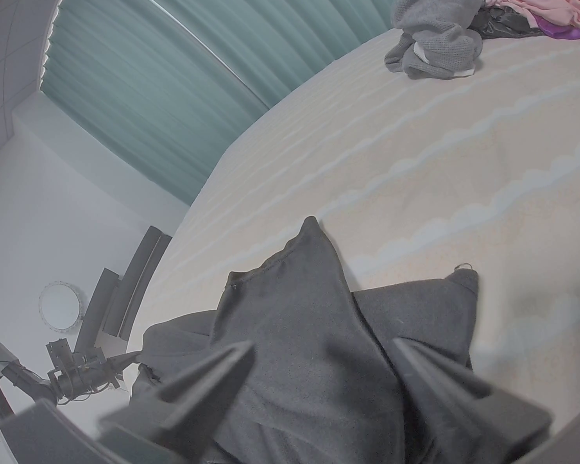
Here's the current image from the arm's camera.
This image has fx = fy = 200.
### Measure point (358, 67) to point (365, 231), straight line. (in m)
About 0.579 m apart.

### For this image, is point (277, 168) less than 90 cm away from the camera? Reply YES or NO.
YES

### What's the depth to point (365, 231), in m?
About 0.152 m.

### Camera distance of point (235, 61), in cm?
Roughly 117.7 cm from the viewpoint.

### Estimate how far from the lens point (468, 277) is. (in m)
About 0.078 m from the camera.

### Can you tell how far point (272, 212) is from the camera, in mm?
Maybe 283 mm.

